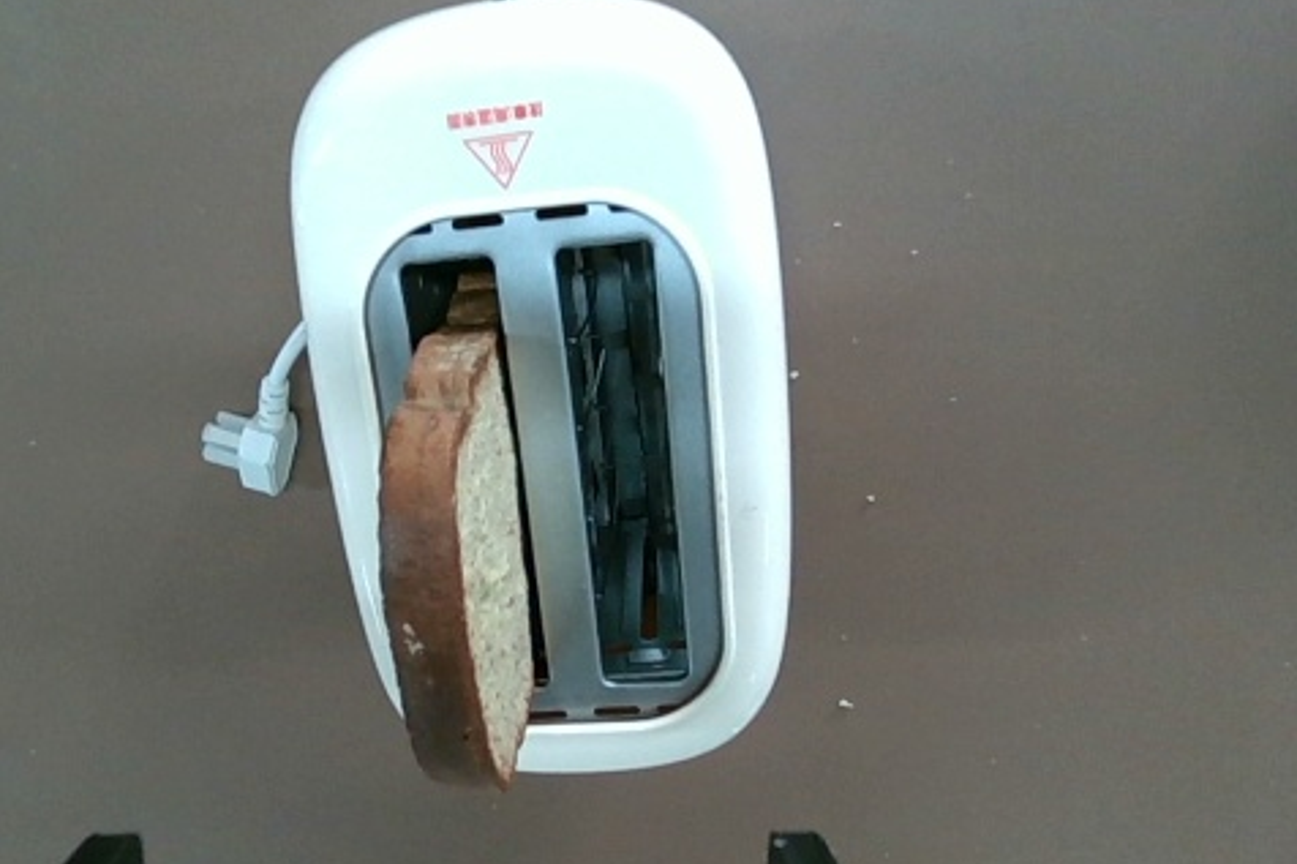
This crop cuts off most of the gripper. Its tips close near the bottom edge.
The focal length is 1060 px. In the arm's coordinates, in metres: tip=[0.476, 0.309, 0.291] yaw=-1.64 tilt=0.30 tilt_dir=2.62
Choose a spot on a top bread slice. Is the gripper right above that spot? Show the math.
Top bread slice: at (453, 579)
Where the gripper would land: (557, 498)
Error right in the picture ~ -0.014 m
Error up in the picture ~ 0.012 m, ignoring height (the point only appears below the landing spot because of the viewpoint)
Picture right, in the arm's axes = (cos(yaw), sin(yaw)) = (cos(-1.64), sin(-1.64)) = (-0.069, -0.998)
Picture up, in the arm's axes = (-sin(yaw), cos(yaw)) = (0.998, -0.069)
Move = error right * picture right + error up * picture up = -0.014 * (-0.069, -0.998) + 0.012 * (0.998, -0.069) = (0.013, 0.013) m
Target = tip + move = (0.476, 0.309) + (0.013, 0.013) = (0.489, 0.322) m
Length of the move = sqrt(0.013**2 + 0.013**2) = 0.018 m
Lined up (within 0.02 m)? 0.018 < 0.02, so yes
